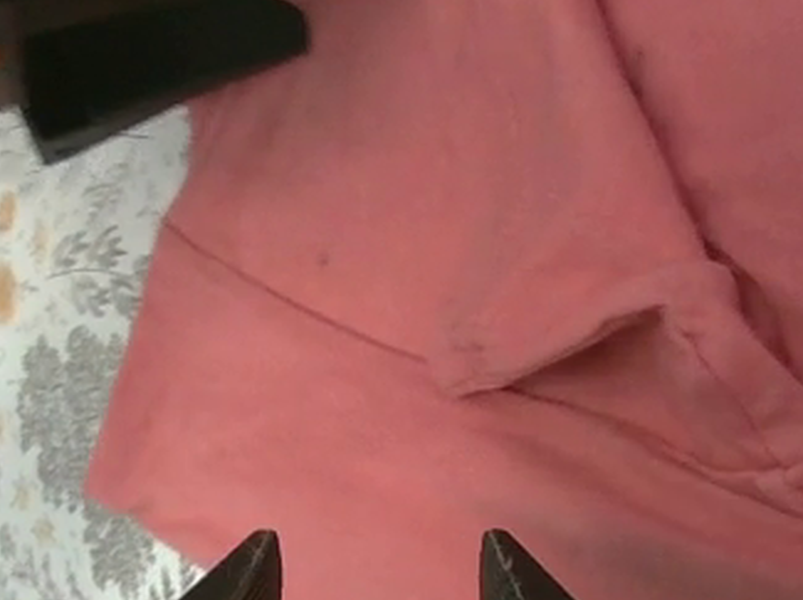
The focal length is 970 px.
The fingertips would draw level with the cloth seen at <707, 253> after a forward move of 2.3 inches.
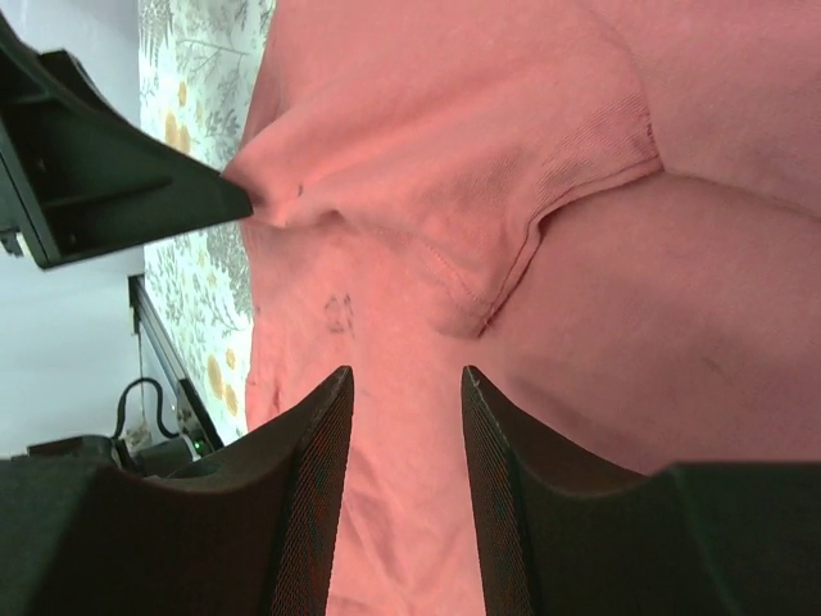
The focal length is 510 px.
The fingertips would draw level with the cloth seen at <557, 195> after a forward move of 1.2 inches.
